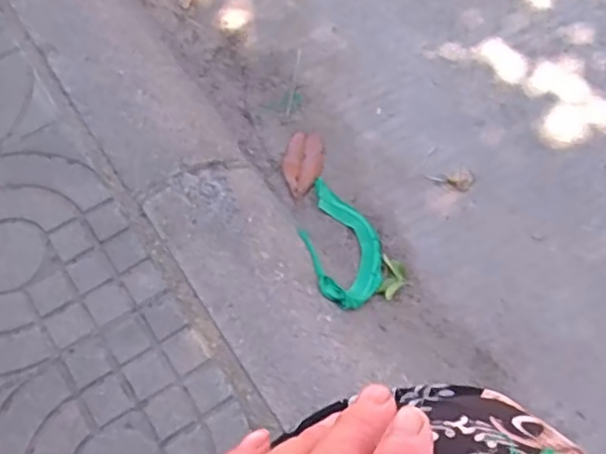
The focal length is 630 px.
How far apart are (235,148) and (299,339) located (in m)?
0.309

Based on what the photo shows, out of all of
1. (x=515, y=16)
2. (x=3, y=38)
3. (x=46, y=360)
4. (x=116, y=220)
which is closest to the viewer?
(x=46, y=360)

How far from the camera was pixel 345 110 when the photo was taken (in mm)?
936

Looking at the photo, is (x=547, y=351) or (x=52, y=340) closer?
(x=52, y=340)

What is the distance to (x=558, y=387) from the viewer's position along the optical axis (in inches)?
30.41

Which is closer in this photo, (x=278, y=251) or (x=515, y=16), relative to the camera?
(x=278, y=251)

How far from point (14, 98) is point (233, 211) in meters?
0.344

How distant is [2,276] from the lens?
742 millimetres

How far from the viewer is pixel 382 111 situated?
0.937m

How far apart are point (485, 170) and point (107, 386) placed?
0.576 meters

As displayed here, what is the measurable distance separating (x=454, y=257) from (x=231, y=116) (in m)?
0.381

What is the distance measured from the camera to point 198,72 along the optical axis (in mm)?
957

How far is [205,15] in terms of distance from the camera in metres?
1.017

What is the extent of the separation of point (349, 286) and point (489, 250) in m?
0.200

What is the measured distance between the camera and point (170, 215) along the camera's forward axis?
78.3 cm

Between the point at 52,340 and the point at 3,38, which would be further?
the point at 3,38

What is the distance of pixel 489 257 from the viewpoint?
2.753ft

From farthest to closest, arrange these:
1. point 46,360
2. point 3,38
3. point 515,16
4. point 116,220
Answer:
point 515,16
point 3,38
point 116,220
point 46,360

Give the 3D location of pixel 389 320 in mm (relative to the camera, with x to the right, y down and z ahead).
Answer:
(111, 120, 805)

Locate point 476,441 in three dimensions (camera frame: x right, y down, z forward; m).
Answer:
(0.057, 0.071, 0.207)

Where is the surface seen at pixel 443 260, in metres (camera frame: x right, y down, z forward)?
(0.188, 0.045, 0.841)

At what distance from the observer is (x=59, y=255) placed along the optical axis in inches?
29.52

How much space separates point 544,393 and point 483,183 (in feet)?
0.959
